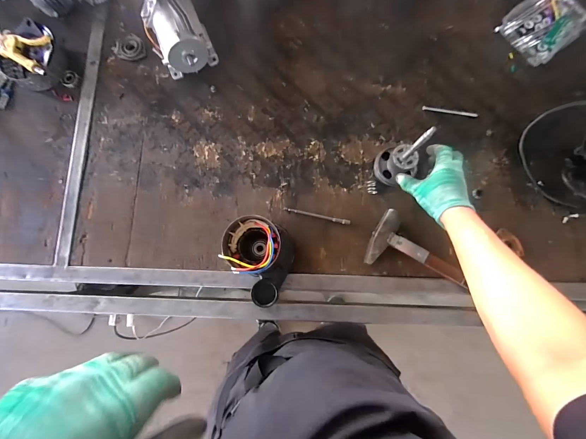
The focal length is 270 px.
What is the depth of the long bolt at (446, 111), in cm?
63.3
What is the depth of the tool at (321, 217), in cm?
59.9
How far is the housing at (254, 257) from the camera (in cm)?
50.3
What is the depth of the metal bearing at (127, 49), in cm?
67.1
